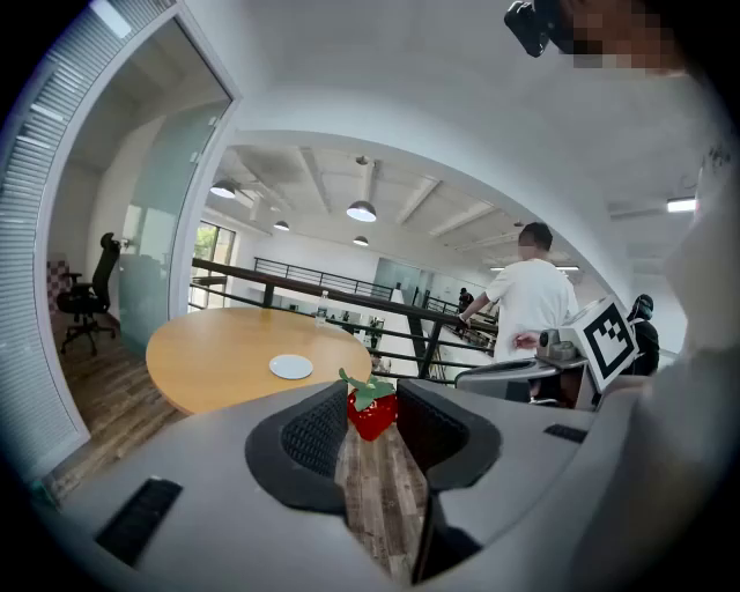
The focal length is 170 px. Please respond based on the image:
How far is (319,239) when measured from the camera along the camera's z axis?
5618 mm

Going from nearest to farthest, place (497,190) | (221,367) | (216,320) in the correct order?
1. (221,367)
2. (216,320)
3. (497,190)

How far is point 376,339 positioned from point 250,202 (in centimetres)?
476.8

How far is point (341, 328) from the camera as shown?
109.4cm

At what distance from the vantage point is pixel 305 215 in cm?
541.1

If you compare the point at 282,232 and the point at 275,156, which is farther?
the point at 282,232

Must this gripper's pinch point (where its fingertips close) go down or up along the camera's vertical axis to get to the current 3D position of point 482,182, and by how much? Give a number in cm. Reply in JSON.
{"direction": "up", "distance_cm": 87.0}

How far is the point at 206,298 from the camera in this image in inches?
146.51

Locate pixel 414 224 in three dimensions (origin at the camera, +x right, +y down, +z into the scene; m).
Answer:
(1.531, -2.323, 5.479)

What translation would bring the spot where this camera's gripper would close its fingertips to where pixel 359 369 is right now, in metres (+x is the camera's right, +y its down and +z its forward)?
(-0.046, 0.244, 0.544)

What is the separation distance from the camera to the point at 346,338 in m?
0.956

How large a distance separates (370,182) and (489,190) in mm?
3002

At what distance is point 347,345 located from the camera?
863 millimetres

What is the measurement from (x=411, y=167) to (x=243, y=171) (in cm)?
416.7

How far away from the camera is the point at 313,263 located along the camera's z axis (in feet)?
18.734

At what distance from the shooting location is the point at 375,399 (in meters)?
0.104

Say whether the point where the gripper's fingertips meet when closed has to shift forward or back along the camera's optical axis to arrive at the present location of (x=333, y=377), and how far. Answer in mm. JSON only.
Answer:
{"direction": "forward", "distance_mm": 441}

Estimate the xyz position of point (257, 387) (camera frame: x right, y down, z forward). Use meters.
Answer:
(-0.293, 0.247, 0.380)

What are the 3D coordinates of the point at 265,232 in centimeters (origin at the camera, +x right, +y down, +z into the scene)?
(-326.1, -194.2, 486.7)

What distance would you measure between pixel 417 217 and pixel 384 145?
175.25 inches

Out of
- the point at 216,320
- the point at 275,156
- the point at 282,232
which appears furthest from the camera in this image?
the point at 282,232

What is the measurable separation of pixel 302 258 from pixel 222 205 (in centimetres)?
292.3

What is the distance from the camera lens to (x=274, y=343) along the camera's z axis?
2.158ft

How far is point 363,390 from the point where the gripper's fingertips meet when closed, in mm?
16

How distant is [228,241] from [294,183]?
261.2 centimetres

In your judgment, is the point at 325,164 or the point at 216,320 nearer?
the point at 216,320

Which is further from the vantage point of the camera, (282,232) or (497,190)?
(282,232)
